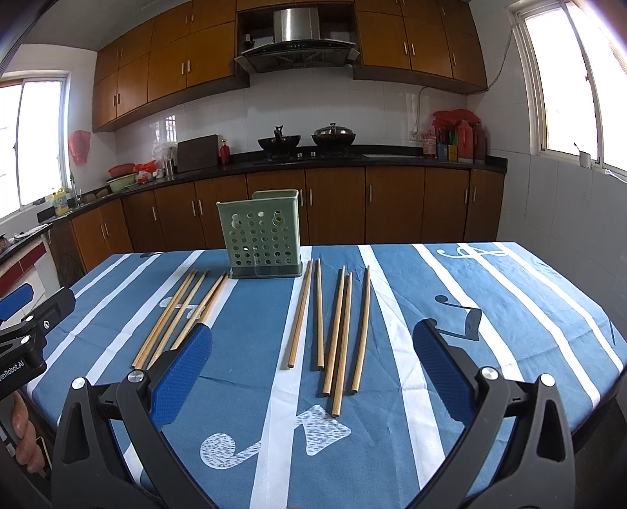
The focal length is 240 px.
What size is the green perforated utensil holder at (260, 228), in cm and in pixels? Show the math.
Real size ~ 15.5 cm
Opposite edges: (256, 191), (261, 277)
Size in pixels = sqrt((261 - 256)**2 + (277 - 191)**2) = 86 px
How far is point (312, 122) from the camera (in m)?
1.804
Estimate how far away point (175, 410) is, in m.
0.066
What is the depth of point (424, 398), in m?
0.190
